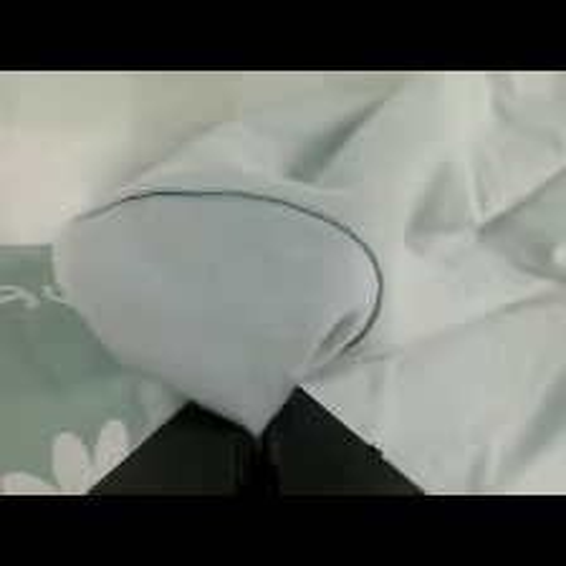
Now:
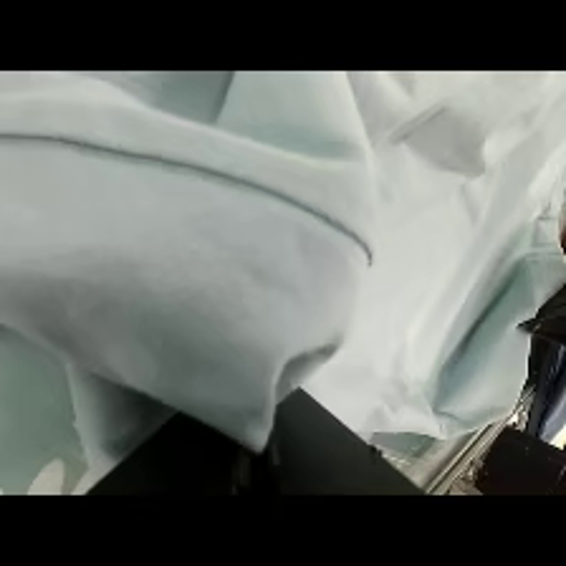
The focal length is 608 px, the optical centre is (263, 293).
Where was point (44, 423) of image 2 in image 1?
[155, 387]
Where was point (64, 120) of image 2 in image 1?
[191, 178]
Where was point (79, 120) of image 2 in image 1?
[201, 179]
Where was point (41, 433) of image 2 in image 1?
[152, 395]
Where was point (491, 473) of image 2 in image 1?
out of view
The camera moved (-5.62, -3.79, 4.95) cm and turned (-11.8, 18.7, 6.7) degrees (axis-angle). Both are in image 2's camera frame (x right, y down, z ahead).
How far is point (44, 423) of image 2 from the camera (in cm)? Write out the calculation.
Same point in image 1: (155, 387)
Lens distortion: small
Without the rotation = (155, 387) rotated by (11.8, -18.7, -6.7) degrees = (-62, 290)
Disparity in y = 290 − 423 = -133 px
Pixels from centre = 290 − 293 = -3 px
Depth = (focal length × move down − pixels from centre × move ahead) / disparity = (608 × (-3.79) − (-3) × 4.95) / (-133) = (-2304.32 − (-14.85)) / (-133) = -2289.47 / (-133) = 17.2 cm
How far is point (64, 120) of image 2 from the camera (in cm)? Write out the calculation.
Same point in image 1: (191, 178)
Lens distortion: small
Without the rotation = (191, 178) rotated by (11.8, -18.7, -6.7) degrees = (-64, 44)
Disparity in x = -64 − 64 = -128 px
Pixels from centre = -64 − 263 = -327 px
Depth = (focal length × move right − pixels from centre × move ahead) / disparity = (608 × (-5.62) − (-327) × 4.95) / (-128) = (-3416.96 − (-1618.65)) / (-128) = -1798.31 / (-128) = 14.0 cm
